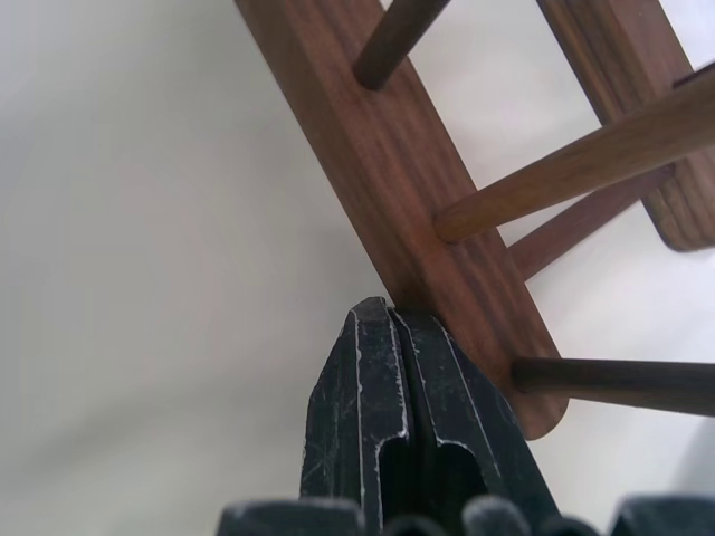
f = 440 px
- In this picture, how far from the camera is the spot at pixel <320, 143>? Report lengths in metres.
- 0.105 m
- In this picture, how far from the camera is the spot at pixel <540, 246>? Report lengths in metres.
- 0.123 m
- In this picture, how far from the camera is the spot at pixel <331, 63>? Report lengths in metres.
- 0.095 m
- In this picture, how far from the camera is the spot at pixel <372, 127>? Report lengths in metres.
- 0.095 m
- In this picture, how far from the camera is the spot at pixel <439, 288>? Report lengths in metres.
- 0.094 m
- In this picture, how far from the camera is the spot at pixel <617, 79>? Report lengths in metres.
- 0.148 m
